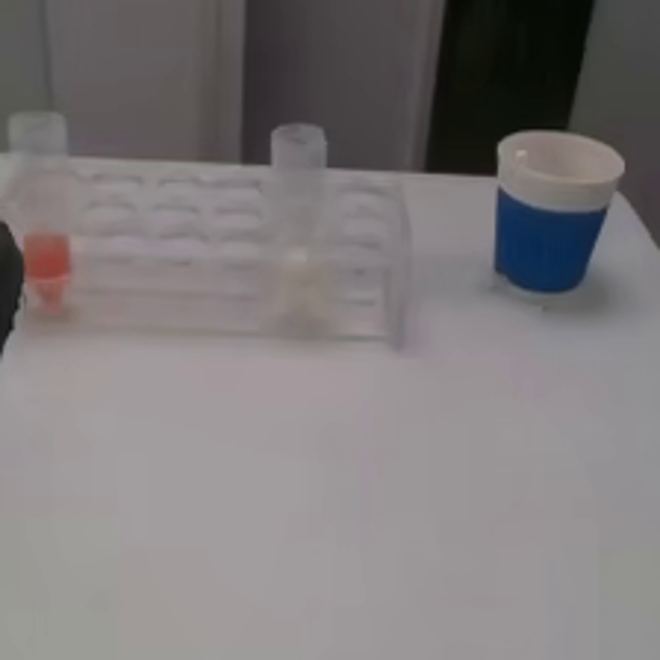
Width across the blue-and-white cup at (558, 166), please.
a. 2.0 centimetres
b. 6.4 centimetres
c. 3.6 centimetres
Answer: b
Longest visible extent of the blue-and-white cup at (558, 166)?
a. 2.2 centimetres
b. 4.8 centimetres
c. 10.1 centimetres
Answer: c
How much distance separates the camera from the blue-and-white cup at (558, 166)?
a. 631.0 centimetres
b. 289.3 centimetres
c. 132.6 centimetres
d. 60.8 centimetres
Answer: d
